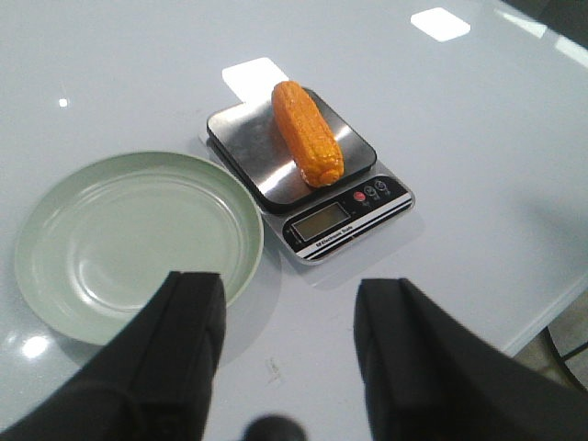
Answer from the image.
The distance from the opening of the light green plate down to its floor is 0.02 meters.
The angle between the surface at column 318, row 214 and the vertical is 87 degrees.
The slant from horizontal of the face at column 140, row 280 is 0 degrees.
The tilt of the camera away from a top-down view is 38 degrees.
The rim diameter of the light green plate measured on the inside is 0.18 meters.
